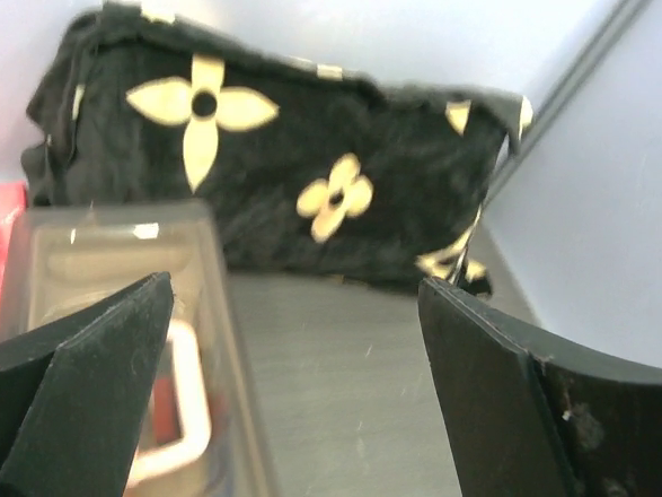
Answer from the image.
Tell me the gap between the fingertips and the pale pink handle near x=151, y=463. 229 millimetres
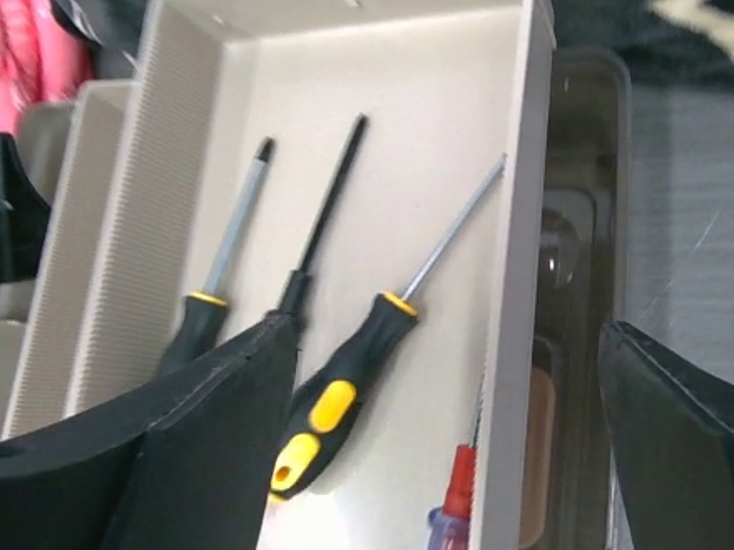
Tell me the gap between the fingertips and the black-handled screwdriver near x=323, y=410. 97 millimetres
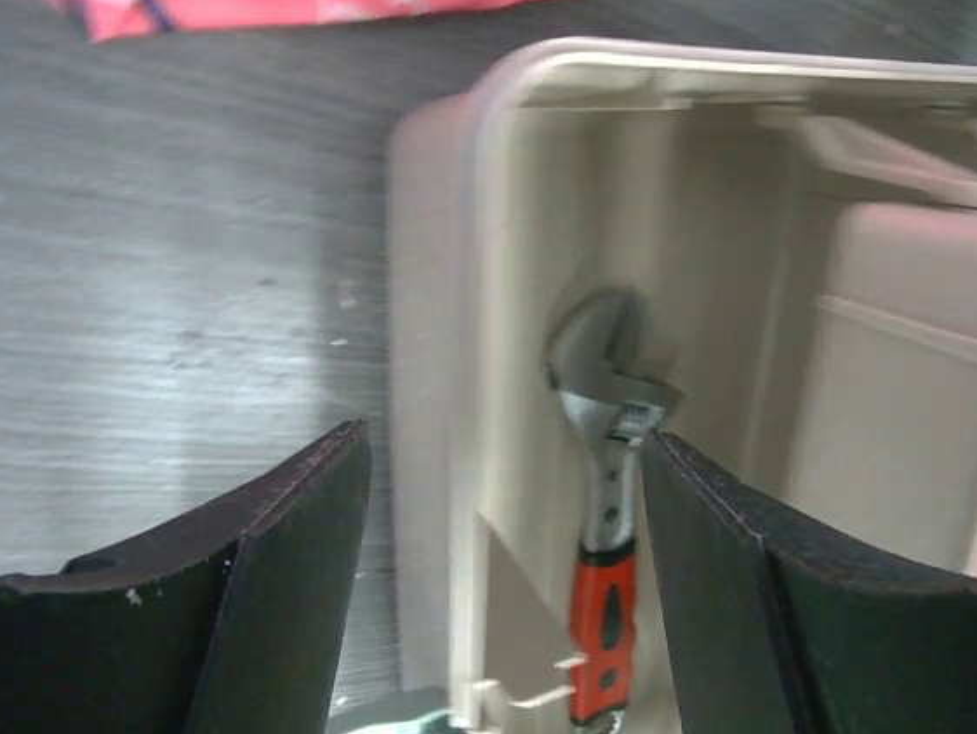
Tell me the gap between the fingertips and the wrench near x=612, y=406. 162 millimetres
